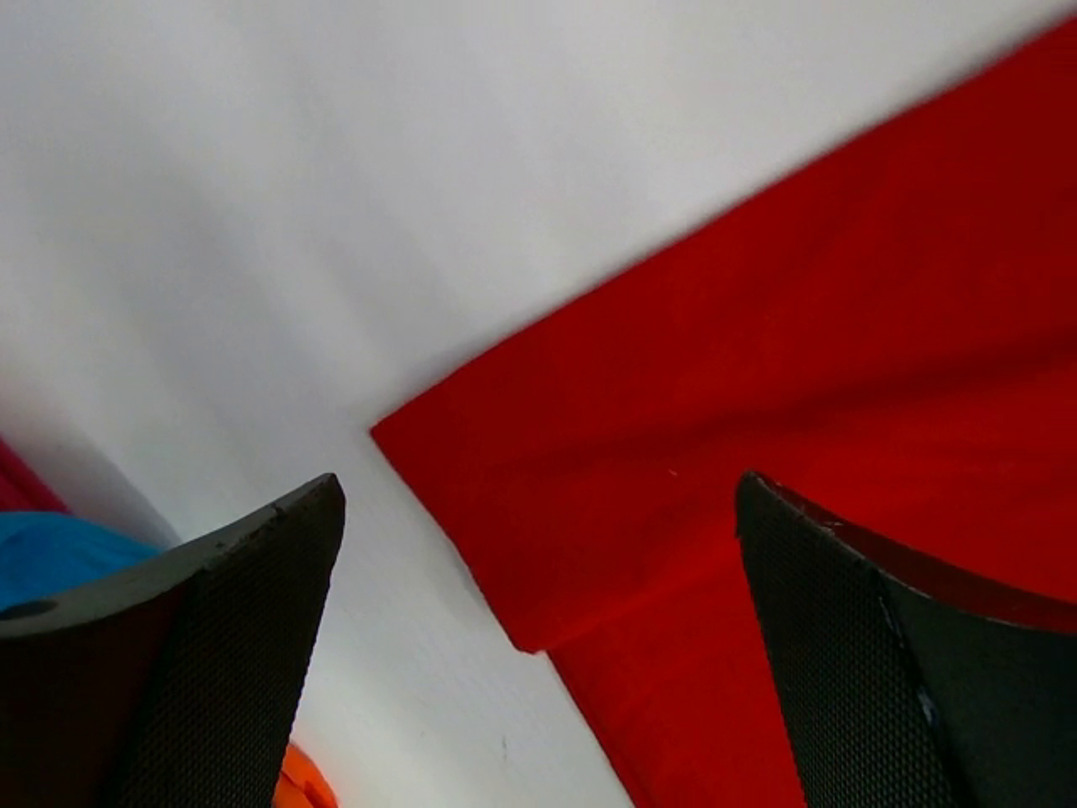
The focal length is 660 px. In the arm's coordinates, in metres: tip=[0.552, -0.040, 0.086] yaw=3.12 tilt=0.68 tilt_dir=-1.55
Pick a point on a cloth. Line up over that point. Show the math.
Cloth: at (859, 337)
Spot straight below the gripper: (547, 419)
Offset right in the picture ~ 0.099 m
Offset up in the picture ~ 0.026 m
Picture right, in the arm's axes = (cos(yaw), sin(yaw)) = (cos(3.12), sin(3.12)) = (-1.000, 0.022)
Picture up, in the arm's axes = (-sin(yaw), cos(yaw)) = (-0.022, -1.000)
Move = offset right * picture right + offset up * picture up = 0.099 * (-1.000, 0.022) + 0.026 * (-0.022, -1.000) = (-0.100, -0.024) m
New position = tip + move = (0.552, -0.040) + (-0.100, -0.024) = (0.452, -0.064) m
Distance to move = sqrt((-0.100)**2 + (-0.024)**2) = 0.103 m
Lined up before the move (within 0.02 m)? 0.103 >= 0.02, so no
